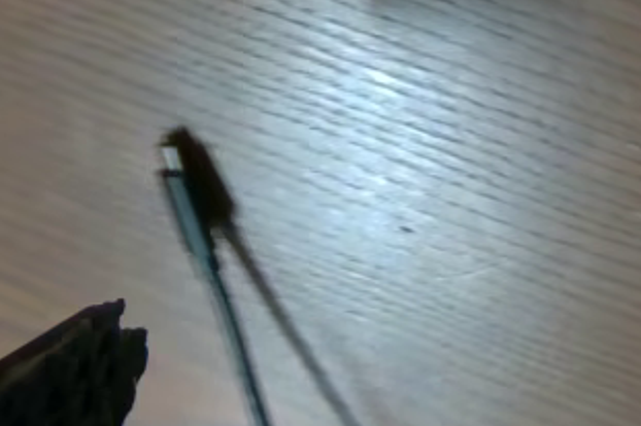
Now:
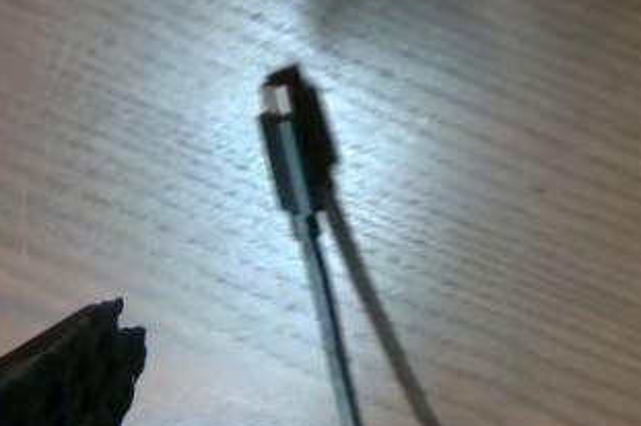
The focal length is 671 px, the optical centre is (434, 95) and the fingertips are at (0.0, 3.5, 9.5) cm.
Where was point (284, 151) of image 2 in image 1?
[176, 201]
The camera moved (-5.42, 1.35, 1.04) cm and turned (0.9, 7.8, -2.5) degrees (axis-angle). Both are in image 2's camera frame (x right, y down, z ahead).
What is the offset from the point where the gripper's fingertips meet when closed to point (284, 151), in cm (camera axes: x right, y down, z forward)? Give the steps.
In image 1: (176, 201)
Lens distortion: small
With the camera's turn undone = (176, 201) rotated by (-0.9, -7.8, 2.5) degrees = (59, 205)
Disparity in x = 59 - 284 = -225 px
Pixels from centre = 59 - 434 = -375 px
Depth = (focal length · move right - pixels from centre · move ahead) / disparity = (671 · (-5.42) - (-375) · 1.04) / (-225) = (-3636.82 - (-390)) / (-225) = -3246.82 / (-225) = 14.4 cm
Right of the camera = (x - centre x) · depth / focal length = (284 - 434) · 14.4 / 671 = -3.2 cm
Down from the camera = (y - centre y) · depth / focal length = (151 - 95) · 14.4 / 671 = 1.2 cm
Offset = (right, down, depth) - fingertips = (-3.2, 1.2, 14.4) - (0.0, 3.5, 9.5) = (-3.2, -2.3, 4.9) cm
Between the fingers? no
